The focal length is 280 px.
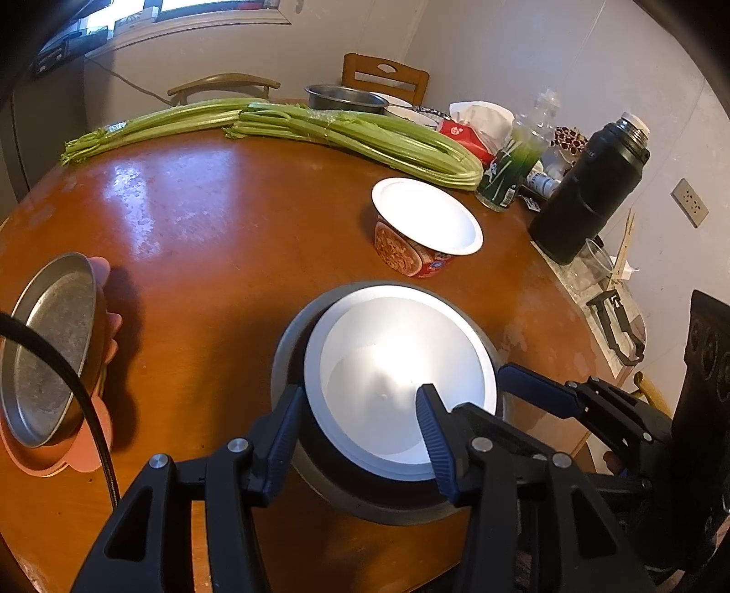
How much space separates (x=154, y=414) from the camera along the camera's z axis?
13.3 centimetres

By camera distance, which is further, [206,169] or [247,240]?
[206,169]

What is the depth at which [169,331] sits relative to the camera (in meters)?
0.165

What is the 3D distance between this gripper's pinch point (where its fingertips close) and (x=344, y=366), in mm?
37

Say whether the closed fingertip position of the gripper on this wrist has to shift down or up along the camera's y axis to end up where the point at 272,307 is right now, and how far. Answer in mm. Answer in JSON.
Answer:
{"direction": "up", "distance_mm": 42}

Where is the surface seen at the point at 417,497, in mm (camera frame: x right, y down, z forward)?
(26, 86, 111)

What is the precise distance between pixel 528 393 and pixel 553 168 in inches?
30.08

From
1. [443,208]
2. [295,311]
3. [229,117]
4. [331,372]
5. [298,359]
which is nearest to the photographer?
[298,359]

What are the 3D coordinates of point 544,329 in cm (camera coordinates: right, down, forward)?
(21.1, 1.3, 27.5)

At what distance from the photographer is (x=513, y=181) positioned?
34.6cm

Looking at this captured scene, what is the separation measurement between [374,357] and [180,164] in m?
0.353

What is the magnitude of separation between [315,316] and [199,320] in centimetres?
9.5

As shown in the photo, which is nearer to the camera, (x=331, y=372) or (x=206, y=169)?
(x=331, y=372)

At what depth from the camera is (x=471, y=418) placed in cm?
11.2

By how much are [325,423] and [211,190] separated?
28.0 centimetres

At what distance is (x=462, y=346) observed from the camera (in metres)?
0.155

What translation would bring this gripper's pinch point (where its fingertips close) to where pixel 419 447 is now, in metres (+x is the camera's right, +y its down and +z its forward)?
(0.032, 0.039, 0.015)

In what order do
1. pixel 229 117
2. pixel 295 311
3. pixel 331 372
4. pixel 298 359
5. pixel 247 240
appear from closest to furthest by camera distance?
pixel 298 359
pixel 331 372
pixel 295 311
pixel 247 240
pixel 229 117

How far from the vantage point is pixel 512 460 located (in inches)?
2.56

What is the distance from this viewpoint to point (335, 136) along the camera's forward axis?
0.344m

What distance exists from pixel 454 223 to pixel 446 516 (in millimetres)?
250

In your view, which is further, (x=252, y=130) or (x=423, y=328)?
(x=252, y=130)

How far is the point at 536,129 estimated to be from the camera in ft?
0.888

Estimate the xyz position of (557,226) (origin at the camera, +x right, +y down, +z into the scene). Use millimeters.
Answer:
(305, -142, 342)

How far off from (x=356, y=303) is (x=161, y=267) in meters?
0.174

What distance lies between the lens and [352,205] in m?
0.297

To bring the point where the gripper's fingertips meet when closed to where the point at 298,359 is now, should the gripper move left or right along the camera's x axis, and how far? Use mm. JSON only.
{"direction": "left", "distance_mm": 32}
